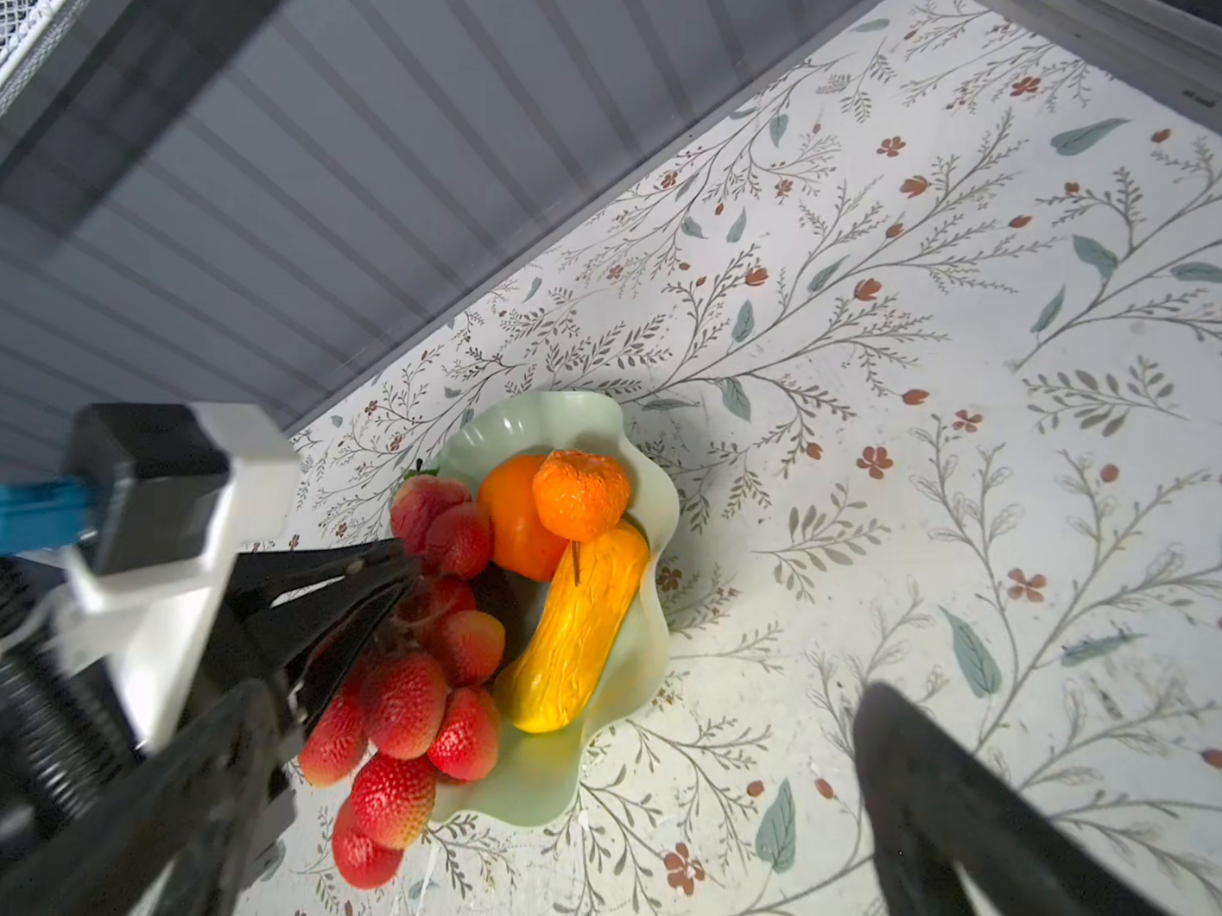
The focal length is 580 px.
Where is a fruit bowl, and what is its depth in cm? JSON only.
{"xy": [541, 421], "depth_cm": 38.5}
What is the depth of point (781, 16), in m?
0.498
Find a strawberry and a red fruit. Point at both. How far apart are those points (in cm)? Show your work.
Strawberry: at (402, 698), depth ≈ 25.4 cm
Red fruit: at (391, 799), depth ≈ 25.7 cm
Gap across the image ≈ 4.4 cm
Depth gap = 25.7 - 25.4 = 0.3 cm
Total distance = sqrt(gap across the image^2 + depth gap^2) = sqrt(4.4^2 + 0.3^2) = 4.4 cm
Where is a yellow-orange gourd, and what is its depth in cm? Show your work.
Location: (541, 691)
Edges: (544, 610), (611, 646)
Size in the image = sqrt((611 - 544)^2 + (646 - 610)^2) = 76 px
Real size ≈ 4.0 cm
Depth = focal length * real size / size in the image = 580 * 4.0 / 76 = 30.5 cm
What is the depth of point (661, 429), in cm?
39.3
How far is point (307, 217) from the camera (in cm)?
55.3
